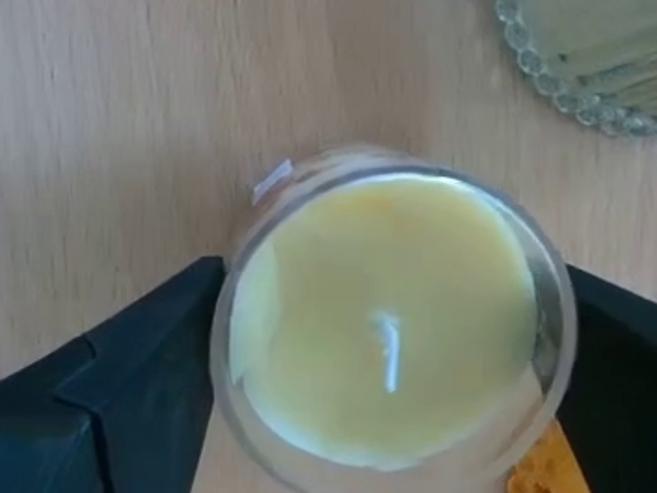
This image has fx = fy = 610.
Under 2 inches from my fingertips to the low round yellow holder at column 388, row 328? Return a boolean. true
